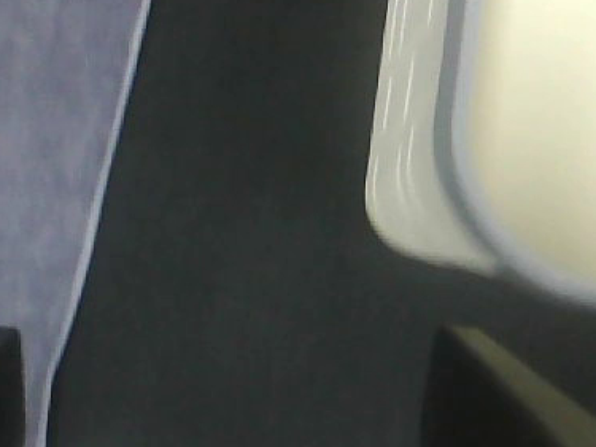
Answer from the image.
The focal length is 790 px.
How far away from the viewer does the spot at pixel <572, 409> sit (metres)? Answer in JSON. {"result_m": 0.097}
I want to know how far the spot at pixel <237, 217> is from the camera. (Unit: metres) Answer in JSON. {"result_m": 0.445}
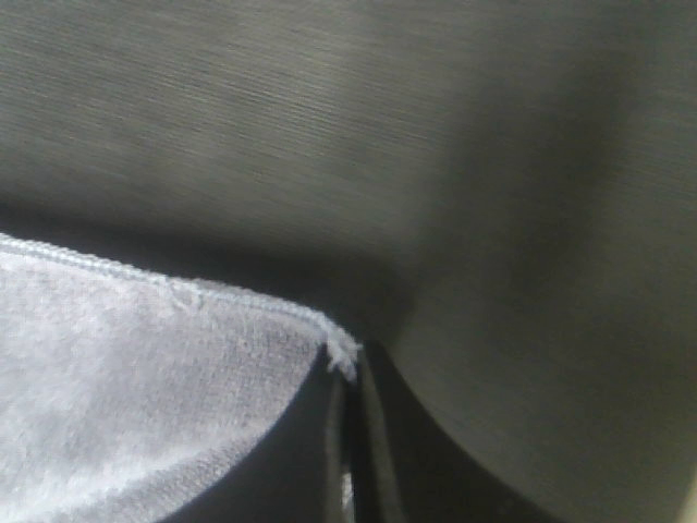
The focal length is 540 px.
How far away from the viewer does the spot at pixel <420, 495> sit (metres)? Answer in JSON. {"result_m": 0.065}
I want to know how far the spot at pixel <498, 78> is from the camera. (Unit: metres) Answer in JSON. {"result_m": 0.143}
